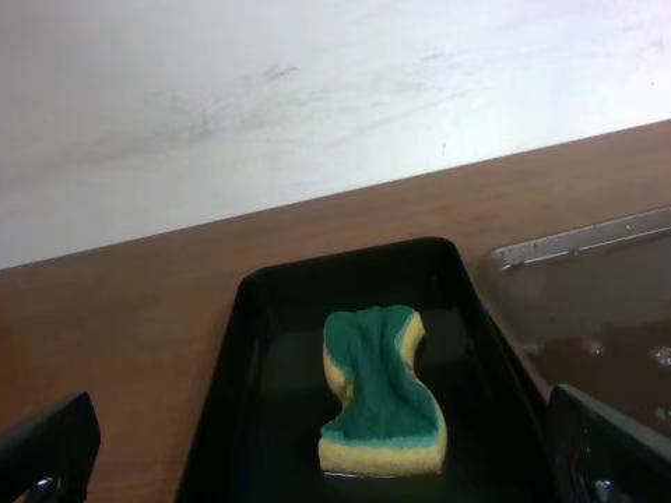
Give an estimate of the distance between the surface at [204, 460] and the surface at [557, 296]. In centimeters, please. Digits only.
27.9
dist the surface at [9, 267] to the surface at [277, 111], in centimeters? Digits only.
48.6
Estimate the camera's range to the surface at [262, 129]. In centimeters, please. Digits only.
59.0
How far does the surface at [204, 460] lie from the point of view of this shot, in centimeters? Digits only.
25.7
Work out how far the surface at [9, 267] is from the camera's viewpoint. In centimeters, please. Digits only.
68.2
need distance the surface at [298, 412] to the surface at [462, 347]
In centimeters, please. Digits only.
12.6
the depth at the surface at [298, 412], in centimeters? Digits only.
31.2
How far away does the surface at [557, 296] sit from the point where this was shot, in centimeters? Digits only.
35.5
